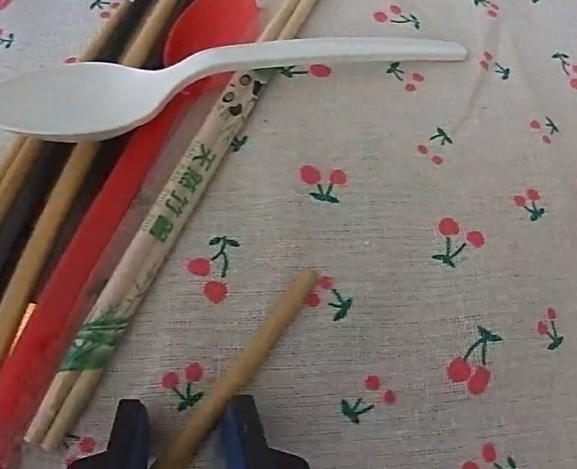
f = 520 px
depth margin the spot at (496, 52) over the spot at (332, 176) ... 0.029 m
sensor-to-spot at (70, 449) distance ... 0.115 m
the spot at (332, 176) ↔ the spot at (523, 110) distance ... 0.079 m
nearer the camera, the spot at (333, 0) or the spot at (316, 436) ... the spot at (316, 436)
